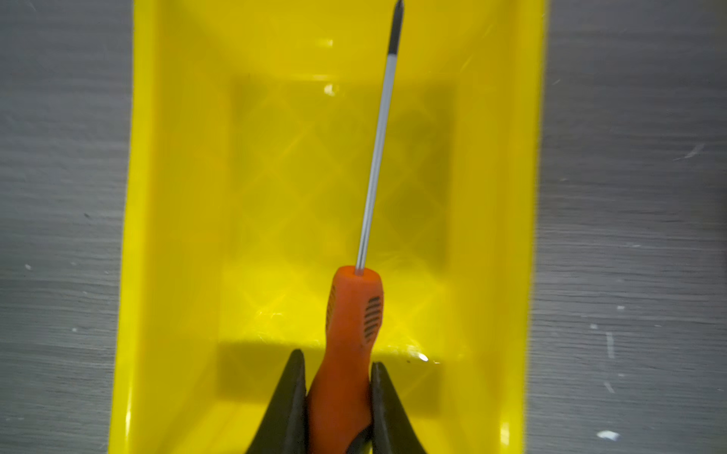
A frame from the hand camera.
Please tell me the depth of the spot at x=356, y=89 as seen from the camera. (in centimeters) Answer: 17.2 cm
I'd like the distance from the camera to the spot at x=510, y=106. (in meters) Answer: 0.104 m
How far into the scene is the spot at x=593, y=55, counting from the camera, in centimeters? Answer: 16.8 cm
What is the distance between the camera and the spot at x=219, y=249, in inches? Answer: 6.8 in
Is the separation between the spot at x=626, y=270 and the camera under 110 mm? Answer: nope
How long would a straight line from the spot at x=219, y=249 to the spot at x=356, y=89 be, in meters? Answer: 0.137 m
